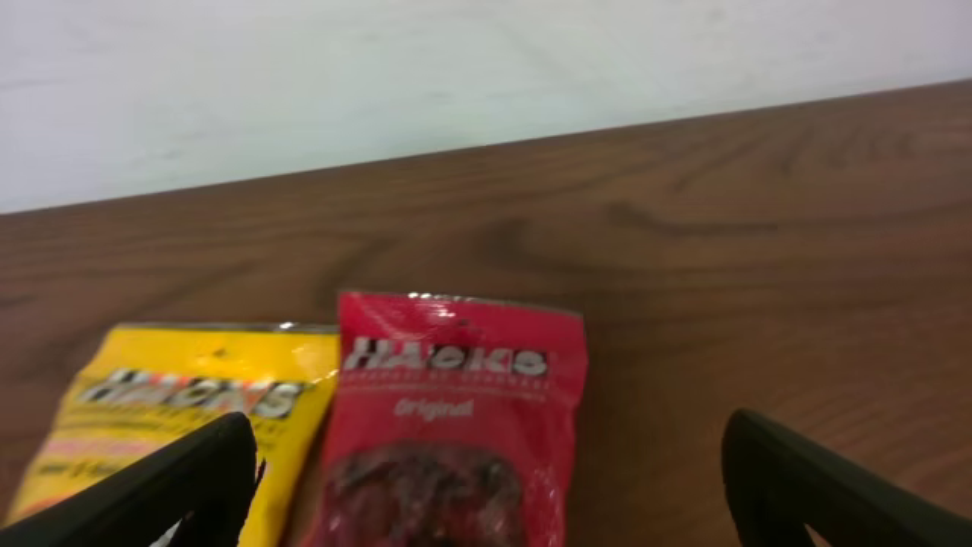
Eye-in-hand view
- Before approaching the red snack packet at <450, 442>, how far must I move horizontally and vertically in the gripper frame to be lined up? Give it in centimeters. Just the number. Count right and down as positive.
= -1.2, 6.3
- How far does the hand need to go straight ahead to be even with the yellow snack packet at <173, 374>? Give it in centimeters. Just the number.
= 9.5
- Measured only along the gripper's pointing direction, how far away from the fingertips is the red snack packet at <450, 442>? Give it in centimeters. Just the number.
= 6.8
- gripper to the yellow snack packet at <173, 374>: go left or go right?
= left
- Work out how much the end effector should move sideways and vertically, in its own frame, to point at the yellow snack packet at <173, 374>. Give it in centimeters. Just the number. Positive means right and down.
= -12.9, 5.3
